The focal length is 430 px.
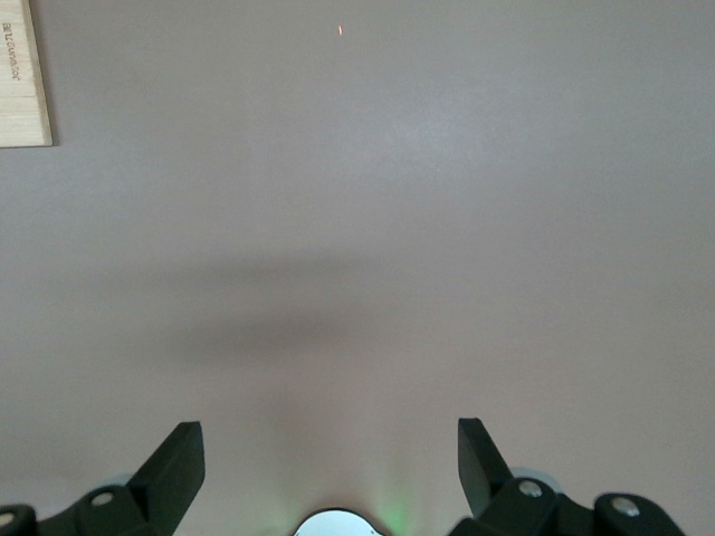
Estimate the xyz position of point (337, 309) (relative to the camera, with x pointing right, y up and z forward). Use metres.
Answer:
(-0.034, -0.061, 0.655)

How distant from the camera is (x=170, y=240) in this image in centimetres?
63.6

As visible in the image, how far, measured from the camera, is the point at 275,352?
66.9cm

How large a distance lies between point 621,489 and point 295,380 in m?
0.572

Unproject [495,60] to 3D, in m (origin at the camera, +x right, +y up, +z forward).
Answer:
(0.183, 0.283, 0.582)

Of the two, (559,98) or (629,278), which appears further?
(629,278)

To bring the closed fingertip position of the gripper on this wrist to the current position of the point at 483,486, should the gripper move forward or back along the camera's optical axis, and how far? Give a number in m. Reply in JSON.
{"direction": "back", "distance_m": 0.046}

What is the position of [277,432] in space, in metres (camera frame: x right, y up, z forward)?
(-0.134, -0.264, 0.697)

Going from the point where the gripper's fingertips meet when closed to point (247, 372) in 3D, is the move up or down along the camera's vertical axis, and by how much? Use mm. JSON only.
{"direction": "down", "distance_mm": 101}

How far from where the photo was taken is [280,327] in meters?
0.661

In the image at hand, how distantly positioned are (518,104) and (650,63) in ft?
0.601

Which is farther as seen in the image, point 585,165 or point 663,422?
point 663,422

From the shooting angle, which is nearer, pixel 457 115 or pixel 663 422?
pixel 457 115

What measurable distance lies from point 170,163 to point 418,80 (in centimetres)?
36.7

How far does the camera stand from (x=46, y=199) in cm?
62.4

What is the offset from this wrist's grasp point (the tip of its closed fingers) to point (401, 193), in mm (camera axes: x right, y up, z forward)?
(70, 169, 455)

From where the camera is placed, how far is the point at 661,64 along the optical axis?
581 mm

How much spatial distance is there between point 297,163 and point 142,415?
475 millimetres

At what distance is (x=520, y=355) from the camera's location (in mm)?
667

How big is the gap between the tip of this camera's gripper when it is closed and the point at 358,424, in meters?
0.562

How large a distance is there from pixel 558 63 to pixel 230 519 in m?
0.873

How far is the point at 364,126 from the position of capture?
0.601 metres

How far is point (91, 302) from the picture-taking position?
656mm

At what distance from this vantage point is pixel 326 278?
64.5 cm

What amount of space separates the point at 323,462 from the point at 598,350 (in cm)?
47.2
